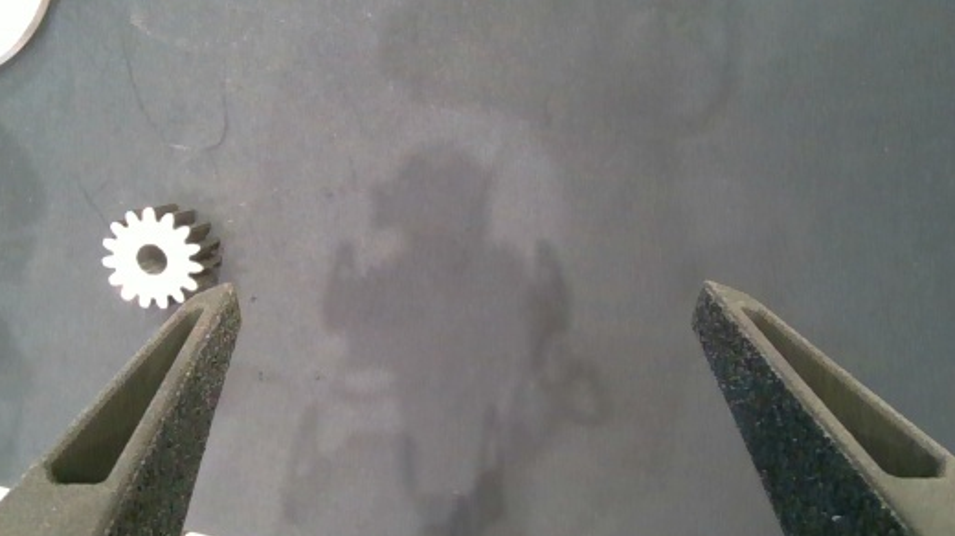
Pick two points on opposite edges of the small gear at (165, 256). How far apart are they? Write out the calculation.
Physical span ≈ 5.4 cm
Endpoints: (107, 256), (219, 256)
Span in pixels = 219 - 107 = 112 px
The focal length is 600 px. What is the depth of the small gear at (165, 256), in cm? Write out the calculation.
Depth = focal length * physical span / span in pixels = 600 * 5.4 / 112 = 28.9 cm
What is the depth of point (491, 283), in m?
0.326
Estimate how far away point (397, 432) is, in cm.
35.1
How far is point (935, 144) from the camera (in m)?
0.301
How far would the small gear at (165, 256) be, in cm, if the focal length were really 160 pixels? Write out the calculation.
Depth = focal length * physical span / span in pixels = 160 * 5.4 / 112 = 7.7 cm
